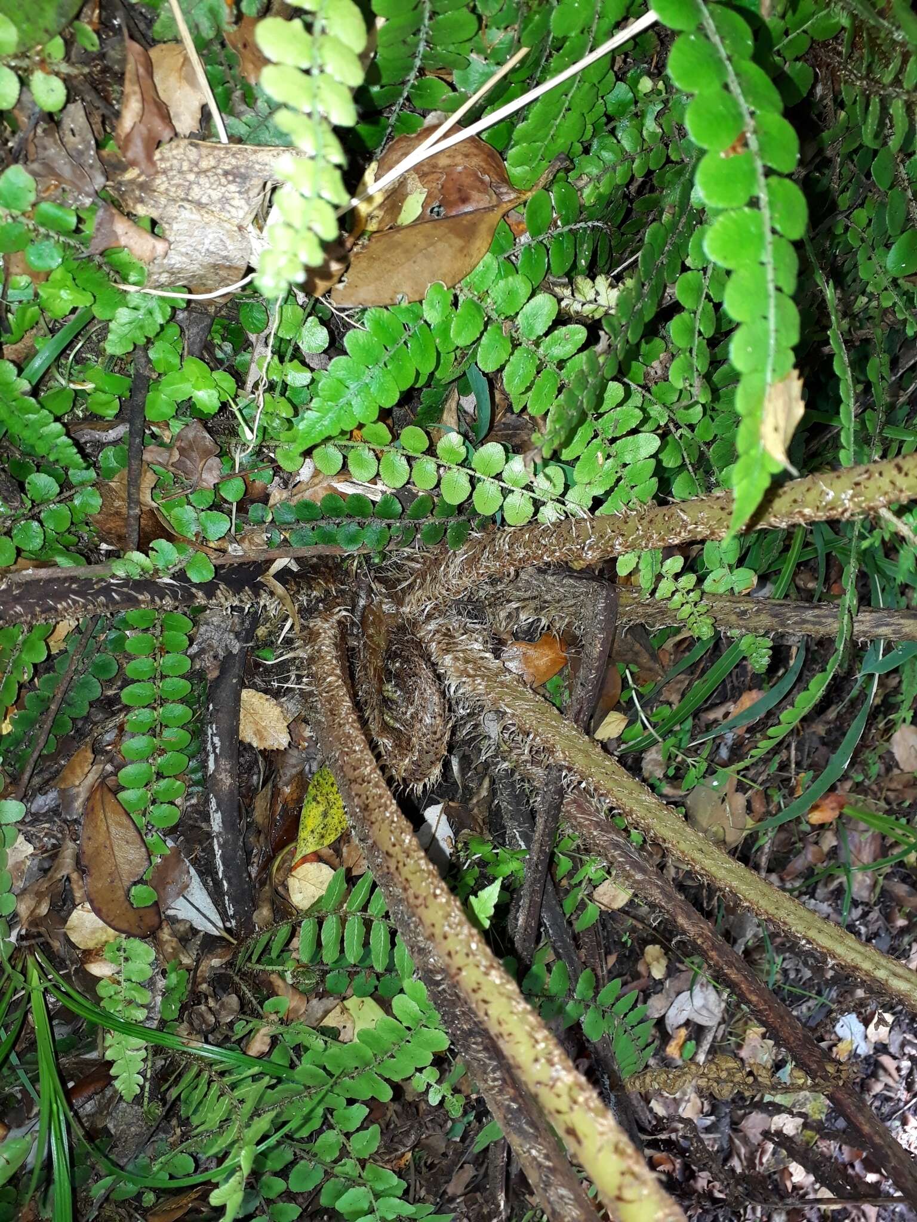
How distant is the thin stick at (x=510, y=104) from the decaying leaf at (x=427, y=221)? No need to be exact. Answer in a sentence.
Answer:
Going straight from the decaying leaf at (x=427, y=221) to the thin stick at (x=510, y=104) covers 55 mm.
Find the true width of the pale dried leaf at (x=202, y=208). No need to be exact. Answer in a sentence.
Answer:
Side to side, the width of the pale dried leaf at (x=202, y=208) is about 56 mm.
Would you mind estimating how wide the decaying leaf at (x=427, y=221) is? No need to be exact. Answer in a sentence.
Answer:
The width of the decaying leaf at (x=427, y=221) is 51 mm.
